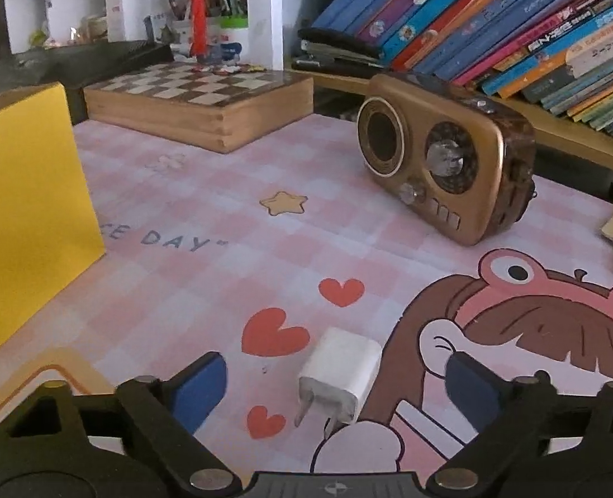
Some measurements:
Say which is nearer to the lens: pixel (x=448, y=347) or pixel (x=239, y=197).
pixel (x=448, y=347)

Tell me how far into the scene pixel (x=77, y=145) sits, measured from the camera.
42.5 cm

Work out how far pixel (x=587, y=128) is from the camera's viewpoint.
36.5 cm

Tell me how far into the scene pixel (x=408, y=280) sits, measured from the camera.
23.4 cm

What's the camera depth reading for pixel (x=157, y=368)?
18.6 cm

